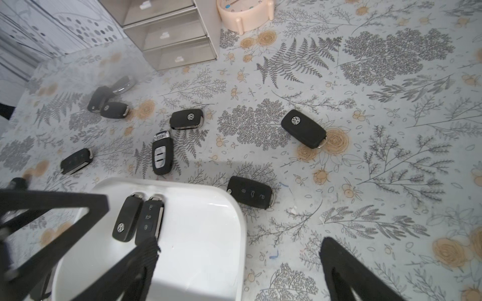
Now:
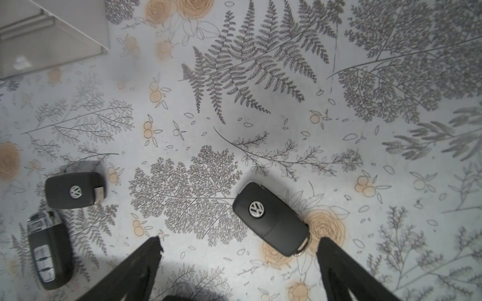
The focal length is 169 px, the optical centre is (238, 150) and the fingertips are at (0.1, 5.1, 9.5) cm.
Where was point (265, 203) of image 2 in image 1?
[301, 117]
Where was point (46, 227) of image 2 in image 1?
[167, 136]
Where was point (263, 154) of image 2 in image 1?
[299, 101]
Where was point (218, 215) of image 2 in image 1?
[270, 133]
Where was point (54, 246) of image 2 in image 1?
[168, 148]
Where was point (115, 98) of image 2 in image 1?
[217, 78]
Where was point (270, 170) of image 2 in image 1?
[303, 109]
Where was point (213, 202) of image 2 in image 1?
[268, 126]
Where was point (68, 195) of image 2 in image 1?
[186, 118]
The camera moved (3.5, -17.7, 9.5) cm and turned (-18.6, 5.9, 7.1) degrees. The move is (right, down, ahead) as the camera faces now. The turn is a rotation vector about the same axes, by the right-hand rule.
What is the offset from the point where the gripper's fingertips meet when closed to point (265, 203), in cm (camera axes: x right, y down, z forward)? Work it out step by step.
Match in image 1: (301, 117)
Lens distortion: small
Corrected for the turn = (301, 117) rotated by (18.6, -5.9, -7.1) degrees = (280, 49)
Disparity in y = 49 - 203 = -154 px
Pixels from centre = 49 - 150 = -101 px
Depth = (focal length * move down - pixels from centre * move ahead) / disparity = (169 * (-17.7) - (-101) * 9.5) / (-154) = (-2991.3 - (-959.5)) / (-154) = -2031.8 / (-154) = 13.2 cm
Right of the camera ≈ 2.1 cm
Down from the camera ≈ 3.9 cm
From the fingertips = (right, down, depth) - fingertips = (2.1, 3.9, 13.2) - (0.1, 5.1, 9.5) = (2.0, -1.2, 3.7) cm
Between the fingers? no
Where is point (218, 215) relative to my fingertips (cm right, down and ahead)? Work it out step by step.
Match in image 1: (270, 133)
Lens distortion: small
Corrected for the turn = (270, 133) rotated by (18.6, -5.9, -7.1) degrees = (248, 71)
Disparity in y = 71 - 215 = -144 px
Pixels from centre = 71 - 150 = -79 px
Depth = (focal length * move down - pixels from centre * move ahead) / disparity = (169 * (-17.7) - (-79) * 9.5) / (-144) = (-2991.3 - (-750.5)) / (-144) = -2240.8 / (-144) = 15.6 cm
Right of the camera ≈ -1.8 cm
Down from the camera ≈ 5.5 cm
From the fingertips = (right, down, depth) - fingertips = (-1.8, 5.5, 15.6) - (0.1, 5.1, 9.5) = (-1.9, 0.4, 6.1) cm
Between the fingers? no
